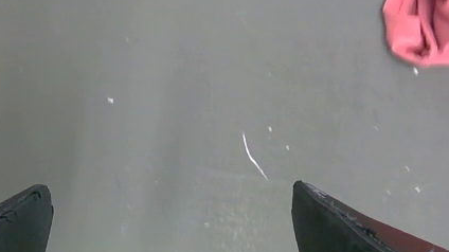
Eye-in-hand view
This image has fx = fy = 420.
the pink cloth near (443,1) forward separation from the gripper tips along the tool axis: 239 mm
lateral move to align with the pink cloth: 234 mm right
